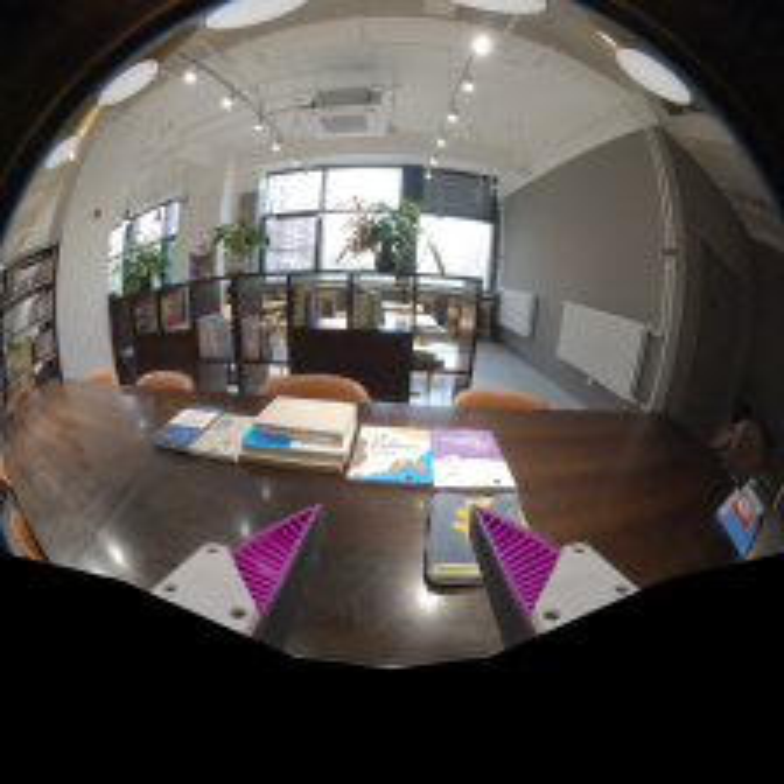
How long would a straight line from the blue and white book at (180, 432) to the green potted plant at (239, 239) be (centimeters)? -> 161.9
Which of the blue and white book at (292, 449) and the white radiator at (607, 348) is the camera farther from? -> white radiator
